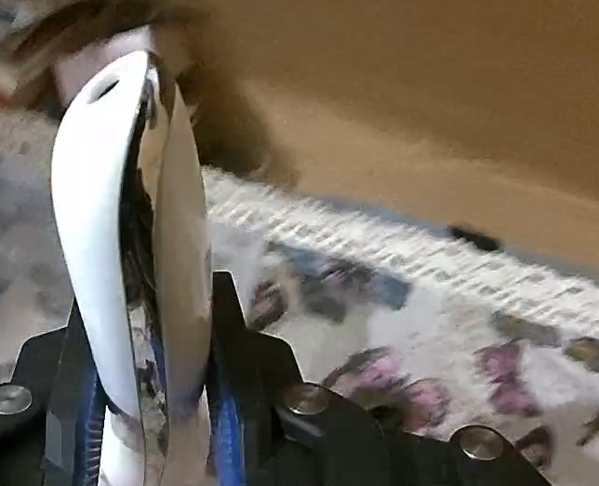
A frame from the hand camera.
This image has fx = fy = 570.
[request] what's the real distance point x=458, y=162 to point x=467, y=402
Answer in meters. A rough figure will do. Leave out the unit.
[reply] 0.18
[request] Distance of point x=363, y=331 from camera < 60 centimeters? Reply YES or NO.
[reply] YES
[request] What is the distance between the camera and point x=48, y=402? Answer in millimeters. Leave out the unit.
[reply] 77
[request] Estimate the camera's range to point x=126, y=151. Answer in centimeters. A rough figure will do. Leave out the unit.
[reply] 7
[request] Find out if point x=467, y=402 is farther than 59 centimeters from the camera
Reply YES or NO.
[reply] NO
